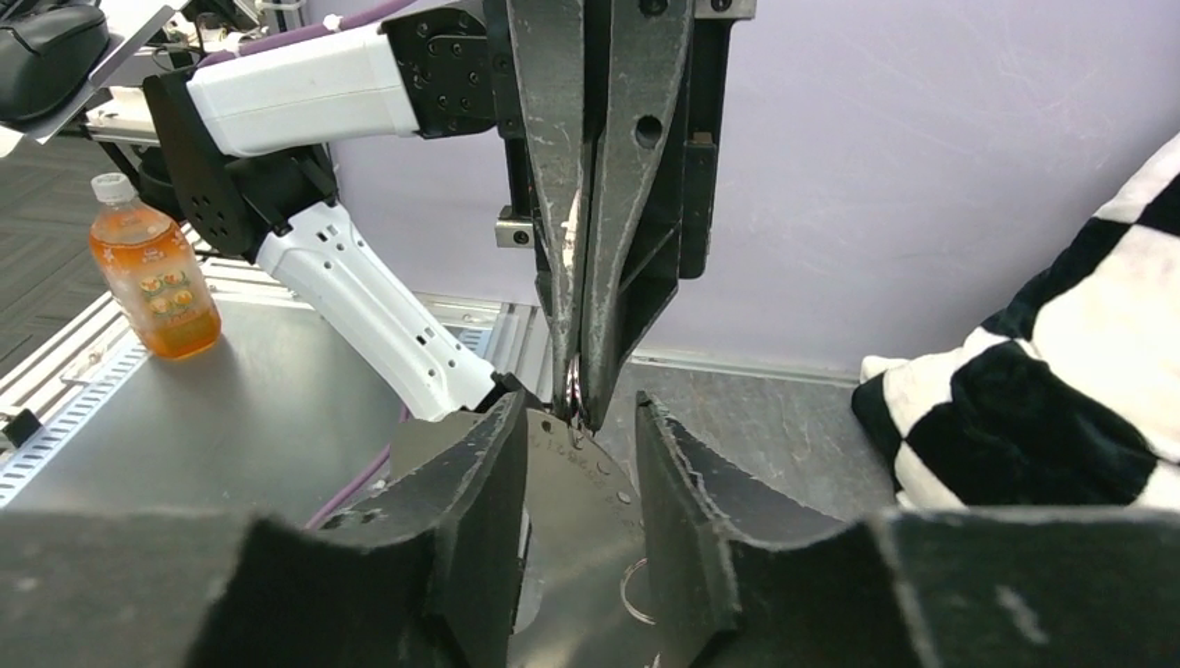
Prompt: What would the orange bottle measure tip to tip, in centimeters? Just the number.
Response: 20.4

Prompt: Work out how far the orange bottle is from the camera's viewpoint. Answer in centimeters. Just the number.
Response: 60.5

